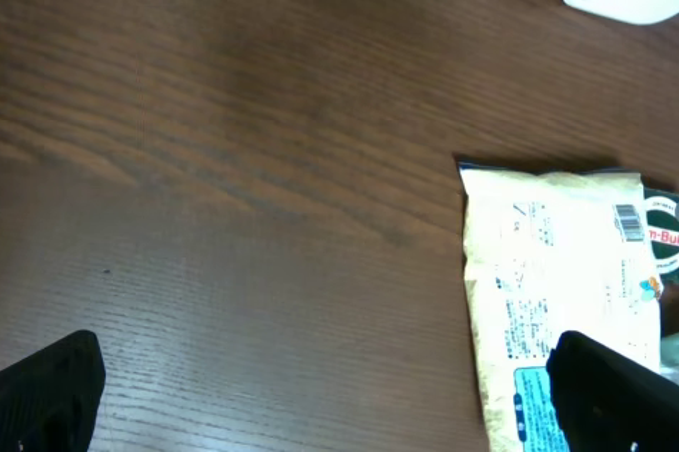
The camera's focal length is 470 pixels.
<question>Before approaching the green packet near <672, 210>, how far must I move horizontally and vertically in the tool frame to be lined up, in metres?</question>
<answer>Right by 0.25 metres and down by 0.08 metres.</answer>
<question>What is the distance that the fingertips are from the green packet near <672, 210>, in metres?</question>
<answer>~0.34 metres.</answer>
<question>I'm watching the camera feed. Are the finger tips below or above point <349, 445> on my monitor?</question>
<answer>Above.</answer>
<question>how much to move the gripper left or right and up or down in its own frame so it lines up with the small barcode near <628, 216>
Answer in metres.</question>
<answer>Right by 0.20 metres and down by 0.07 metres.</answer>
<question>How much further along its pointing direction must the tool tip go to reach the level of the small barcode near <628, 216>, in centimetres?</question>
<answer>~19 centimetres.</answer>
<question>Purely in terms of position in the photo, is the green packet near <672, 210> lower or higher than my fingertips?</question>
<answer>Higher.</answer>
